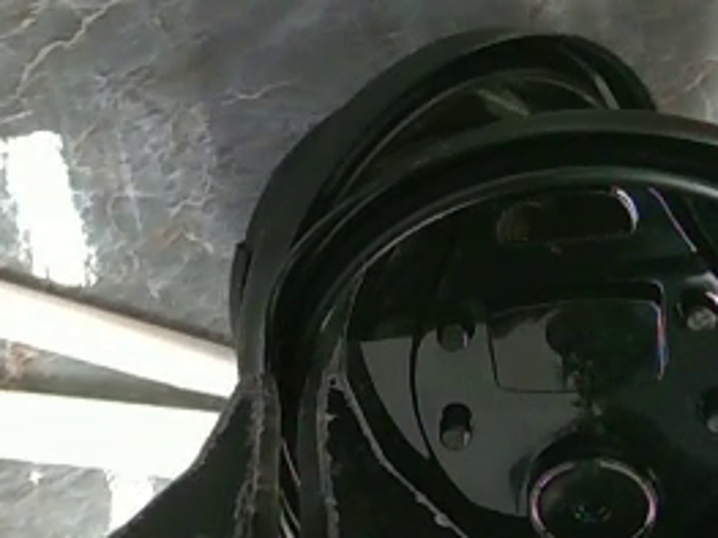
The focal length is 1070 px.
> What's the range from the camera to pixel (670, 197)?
14.9cm
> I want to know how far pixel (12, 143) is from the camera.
17.7cm
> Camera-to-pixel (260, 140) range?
18.9cm
